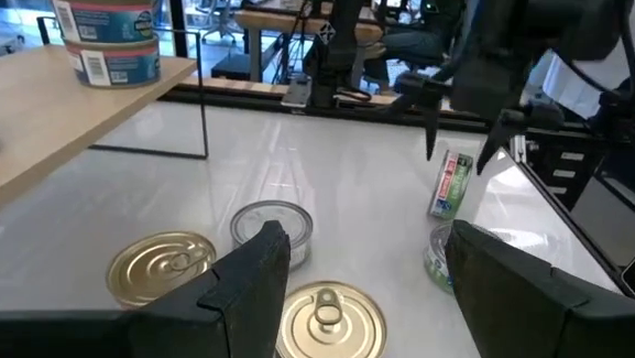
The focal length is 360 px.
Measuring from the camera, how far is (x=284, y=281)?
9.8cm

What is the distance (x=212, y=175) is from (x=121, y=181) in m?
0.118

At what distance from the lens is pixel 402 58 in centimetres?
231.5

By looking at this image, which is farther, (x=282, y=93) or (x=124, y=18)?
(x=282, y=93)

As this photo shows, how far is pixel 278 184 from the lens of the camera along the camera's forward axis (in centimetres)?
50.8

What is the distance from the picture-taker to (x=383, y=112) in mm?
723

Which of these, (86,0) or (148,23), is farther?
(148,23)

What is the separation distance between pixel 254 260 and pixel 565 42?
34.4 centimetres

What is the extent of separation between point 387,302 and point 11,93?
39.6 centimetres

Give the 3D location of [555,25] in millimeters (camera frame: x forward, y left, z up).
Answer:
(298, -207, 133)

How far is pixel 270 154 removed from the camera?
0.579 m

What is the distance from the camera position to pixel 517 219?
0.474 meters

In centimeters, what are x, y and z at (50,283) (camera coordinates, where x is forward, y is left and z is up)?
(33.8, 24.7, -9.7)

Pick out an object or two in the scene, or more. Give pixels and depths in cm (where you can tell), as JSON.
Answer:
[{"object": "silver tin", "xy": [258, 216]}, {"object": "gold pull-tab tin", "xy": [330, 324], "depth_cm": 26.9}]

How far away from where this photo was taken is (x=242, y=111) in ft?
2.382

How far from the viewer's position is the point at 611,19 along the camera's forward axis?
0.924 feet

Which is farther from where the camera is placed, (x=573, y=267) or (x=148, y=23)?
(x=573, y=267)

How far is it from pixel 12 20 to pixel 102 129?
4.800 m
